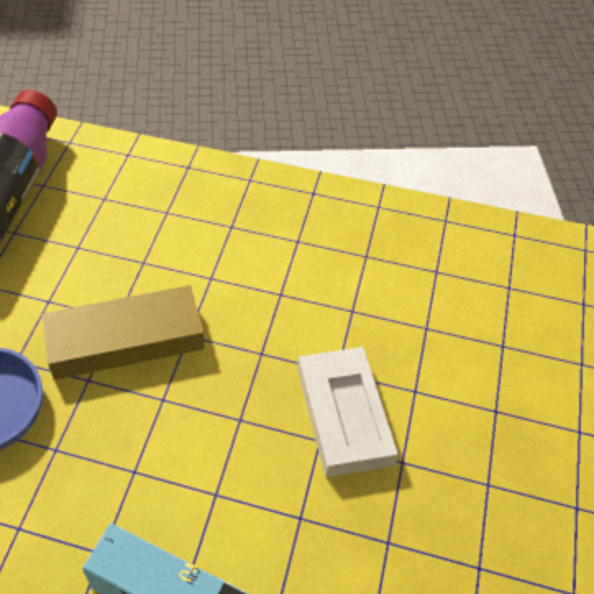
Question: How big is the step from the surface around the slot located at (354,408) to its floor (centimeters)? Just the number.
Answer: 0.5

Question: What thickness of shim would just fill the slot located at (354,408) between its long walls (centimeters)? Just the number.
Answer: 1.9

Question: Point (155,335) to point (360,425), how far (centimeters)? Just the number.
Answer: 12.4

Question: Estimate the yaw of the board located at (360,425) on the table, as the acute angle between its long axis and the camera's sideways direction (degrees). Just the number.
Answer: 77

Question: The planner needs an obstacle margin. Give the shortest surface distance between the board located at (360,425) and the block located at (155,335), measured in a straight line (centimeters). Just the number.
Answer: 5.5

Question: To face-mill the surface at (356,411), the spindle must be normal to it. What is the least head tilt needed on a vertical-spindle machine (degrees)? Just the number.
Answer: 0

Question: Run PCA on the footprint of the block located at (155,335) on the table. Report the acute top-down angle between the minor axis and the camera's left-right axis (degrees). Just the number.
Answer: 69

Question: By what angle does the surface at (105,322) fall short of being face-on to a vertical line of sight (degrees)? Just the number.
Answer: 0

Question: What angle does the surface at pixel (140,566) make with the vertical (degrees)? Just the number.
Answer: 90

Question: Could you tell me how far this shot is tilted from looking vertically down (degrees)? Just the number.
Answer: 37

